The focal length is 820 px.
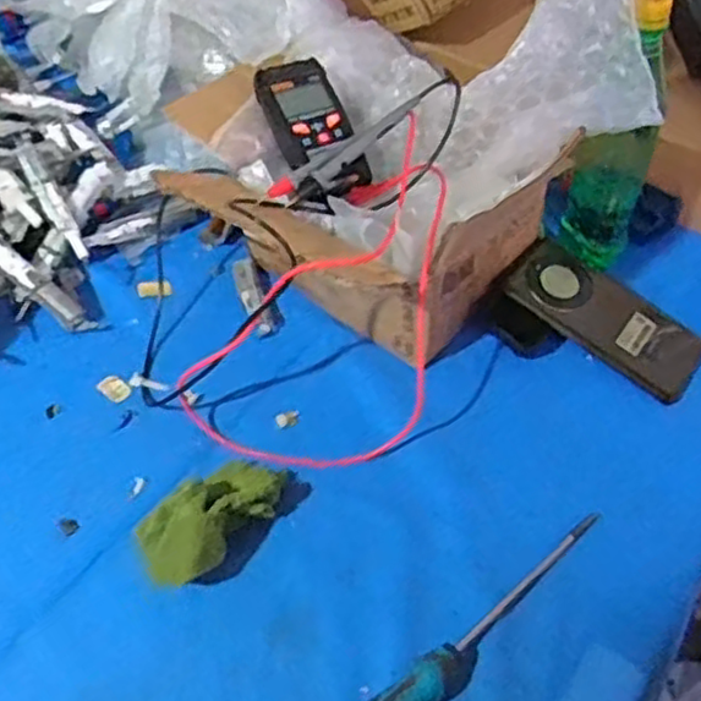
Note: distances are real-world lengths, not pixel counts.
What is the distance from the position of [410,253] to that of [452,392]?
0.12 m

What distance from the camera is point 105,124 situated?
0.79m

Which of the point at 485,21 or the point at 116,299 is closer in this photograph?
the point at 116,299

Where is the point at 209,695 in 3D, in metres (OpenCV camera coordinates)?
(-0.083, 0.207, 0.495)

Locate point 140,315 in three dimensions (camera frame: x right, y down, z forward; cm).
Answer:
(-16.5, -2.7, 69.0)

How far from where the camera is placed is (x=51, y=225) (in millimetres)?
696

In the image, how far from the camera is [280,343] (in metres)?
0.66

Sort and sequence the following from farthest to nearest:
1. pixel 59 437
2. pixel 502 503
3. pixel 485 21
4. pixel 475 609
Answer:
pixel 485 21 → pixel 59 437 → pixel 502 503 → pixel 475 609

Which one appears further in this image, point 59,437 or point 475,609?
point 59,437

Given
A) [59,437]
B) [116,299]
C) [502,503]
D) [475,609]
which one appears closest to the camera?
[475,609]

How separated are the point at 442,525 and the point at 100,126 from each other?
48.7 cm

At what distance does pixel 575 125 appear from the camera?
21.98 inches

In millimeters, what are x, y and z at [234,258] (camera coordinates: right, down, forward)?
(-95, -76, 719)

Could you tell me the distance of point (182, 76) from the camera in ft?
2.65

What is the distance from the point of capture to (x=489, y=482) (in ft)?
1.89

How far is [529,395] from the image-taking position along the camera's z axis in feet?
2.03

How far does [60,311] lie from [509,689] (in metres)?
0.45

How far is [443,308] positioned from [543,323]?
0.09 metres

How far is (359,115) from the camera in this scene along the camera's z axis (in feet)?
2.28

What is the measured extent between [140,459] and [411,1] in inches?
17.82

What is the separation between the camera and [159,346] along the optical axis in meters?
0.67

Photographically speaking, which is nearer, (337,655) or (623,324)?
(337,655)

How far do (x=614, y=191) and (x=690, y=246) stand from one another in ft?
0.33
